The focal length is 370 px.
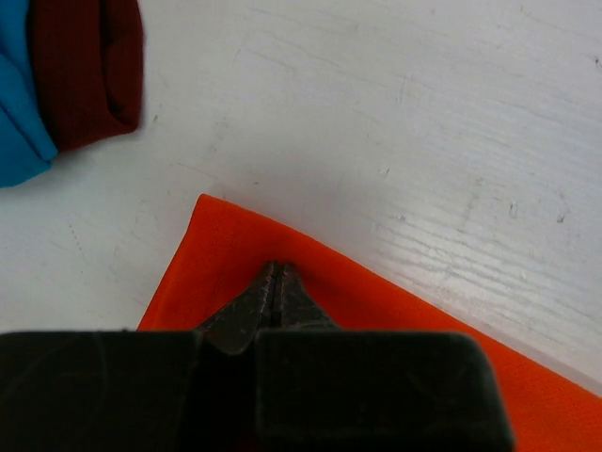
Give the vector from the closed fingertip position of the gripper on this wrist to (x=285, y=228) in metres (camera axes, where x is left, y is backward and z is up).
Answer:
(-0.002, -0.004, 0.017)

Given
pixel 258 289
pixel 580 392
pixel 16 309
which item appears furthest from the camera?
pixel 16 309

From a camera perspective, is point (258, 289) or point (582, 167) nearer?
point (258, 289)

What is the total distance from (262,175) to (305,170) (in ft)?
0.059

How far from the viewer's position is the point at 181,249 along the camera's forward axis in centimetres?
16.2

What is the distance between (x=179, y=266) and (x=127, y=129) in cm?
6.2

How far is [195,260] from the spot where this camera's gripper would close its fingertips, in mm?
40

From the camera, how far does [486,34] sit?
143mm

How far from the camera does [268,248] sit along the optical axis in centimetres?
15.7

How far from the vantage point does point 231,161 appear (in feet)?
0.521

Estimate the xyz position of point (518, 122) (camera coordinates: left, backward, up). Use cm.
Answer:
(-8.6, -14.1, 4.1)

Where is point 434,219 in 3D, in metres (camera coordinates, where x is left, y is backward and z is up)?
(-0.055, -0.145, 0.004)

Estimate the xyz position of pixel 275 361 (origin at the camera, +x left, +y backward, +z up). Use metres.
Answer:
(0.002, -0.034, -0.012)

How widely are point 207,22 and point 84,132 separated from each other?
0.072 metres

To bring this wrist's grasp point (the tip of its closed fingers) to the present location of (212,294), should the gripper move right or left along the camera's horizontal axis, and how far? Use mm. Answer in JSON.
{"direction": "left", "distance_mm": 31}

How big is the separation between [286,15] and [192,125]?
62mm

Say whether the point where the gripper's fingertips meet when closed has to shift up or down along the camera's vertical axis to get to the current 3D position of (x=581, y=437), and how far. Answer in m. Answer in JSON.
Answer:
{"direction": "down", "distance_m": 0.060}

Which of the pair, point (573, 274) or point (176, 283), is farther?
point (176, 283)

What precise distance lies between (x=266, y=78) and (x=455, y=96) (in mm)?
77

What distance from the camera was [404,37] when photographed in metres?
0.148

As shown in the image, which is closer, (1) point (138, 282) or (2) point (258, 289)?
(2) point (258, 289)

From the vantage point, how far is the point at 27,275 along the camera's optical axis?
0.572ft

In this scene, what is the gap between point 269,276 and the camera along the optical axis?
0.126 meters

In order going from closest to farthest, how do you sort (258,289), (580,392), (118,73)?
(258,289)
(580,392)
(118,73)

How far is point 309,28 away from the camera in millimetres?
155

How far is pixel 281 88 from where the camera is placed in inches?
6.14

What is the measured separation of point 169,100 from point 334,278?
107mm
